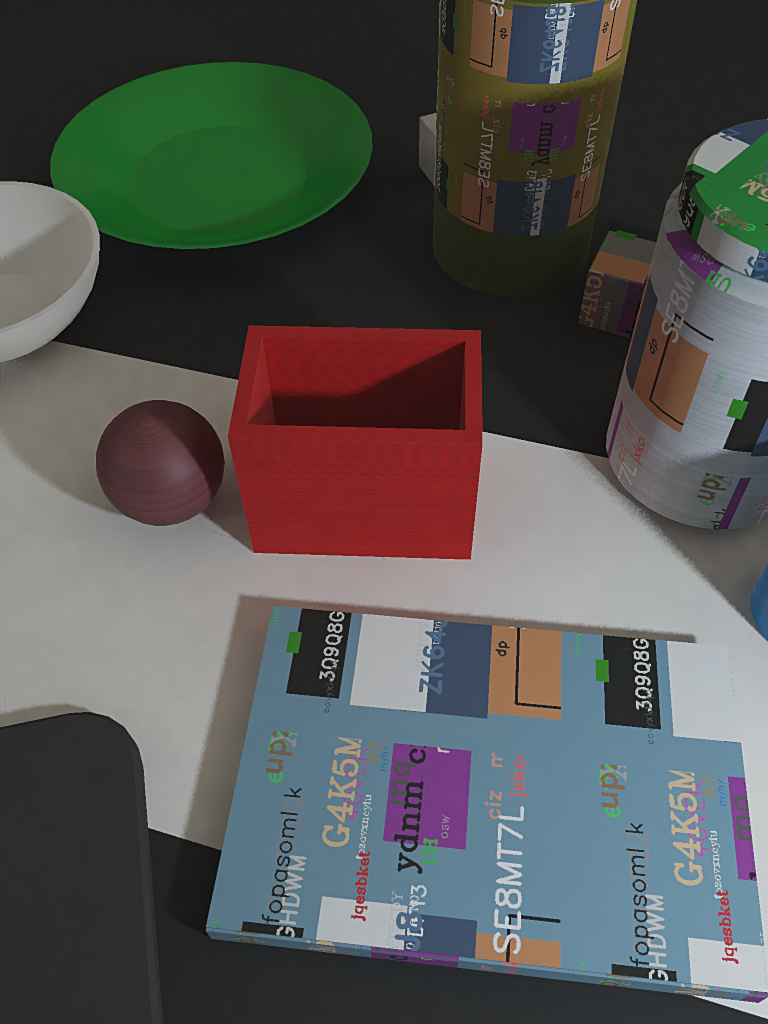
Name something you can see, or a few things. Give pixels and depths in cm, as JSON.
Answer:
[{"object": "book", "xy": [496, 804], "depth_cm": 34.0}, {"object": "plate", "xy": [212, 154], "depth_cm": 59.3}]

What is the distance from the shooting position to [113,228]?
0.524m

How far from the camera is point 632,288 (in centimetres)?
47.1

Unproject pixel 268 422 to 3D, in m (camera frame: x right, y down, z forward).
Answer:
(-0.050, -0.038, 0.411)

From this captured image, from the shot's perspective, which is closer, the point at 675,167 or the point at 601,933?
the point at 601,933

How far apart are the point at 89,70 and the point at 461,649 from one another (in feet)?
1.688

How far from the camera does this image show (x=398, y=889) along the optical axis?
323mm

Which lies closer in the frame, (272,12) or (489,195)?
(489,195)

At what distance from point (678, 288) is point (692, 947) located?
0.223m

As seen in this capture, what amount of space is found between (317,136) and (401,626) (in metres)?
0.351

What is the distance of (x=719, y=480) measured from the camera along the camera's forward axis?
391 mm

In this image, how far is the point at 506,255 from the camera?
495mm

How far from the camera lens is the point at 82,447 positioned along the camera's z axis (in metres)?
0.458

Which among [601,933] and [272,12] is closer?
[601,933]

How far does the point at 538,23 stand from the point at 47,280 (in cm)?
28.8

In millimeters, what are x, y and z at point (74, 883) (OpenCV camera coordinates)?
(-106, 127, 328)

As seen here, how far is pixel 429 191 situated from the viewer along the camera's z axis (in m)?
0.574

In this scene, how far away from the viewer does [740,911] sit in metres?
0.317
